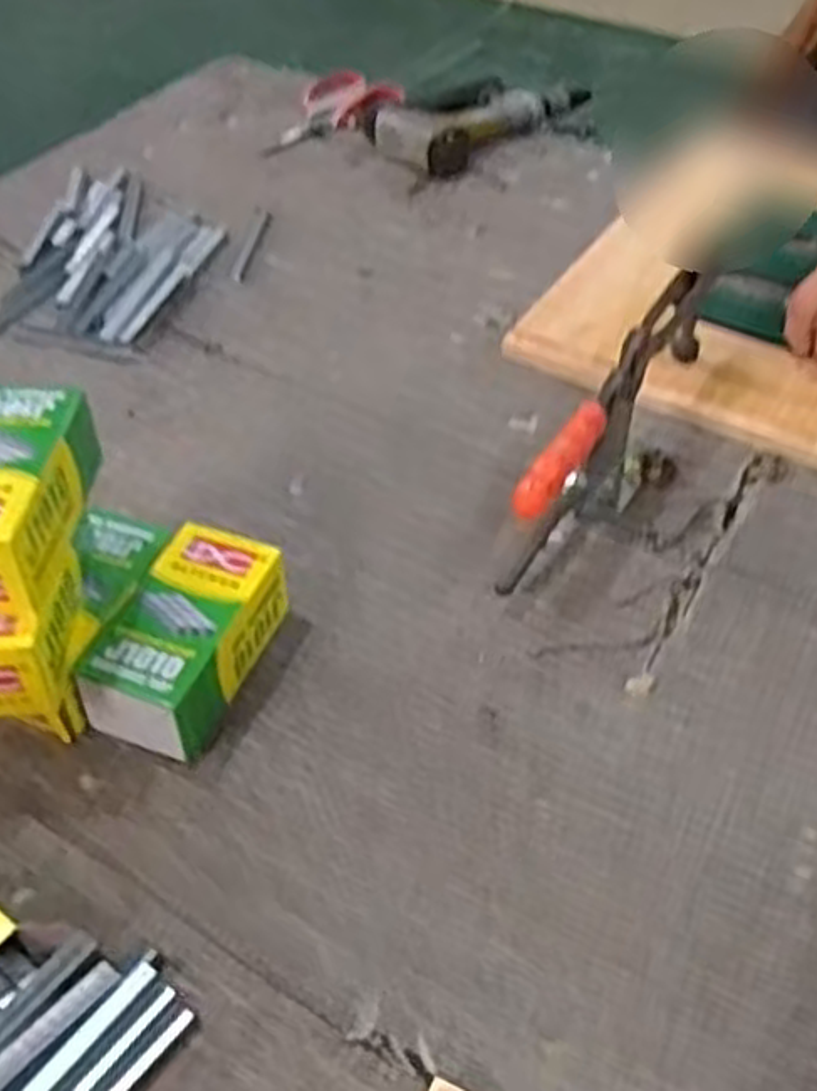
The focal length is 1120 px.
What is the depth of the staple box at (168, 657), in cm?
62.1
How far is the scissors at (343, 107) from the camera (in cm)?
115.2
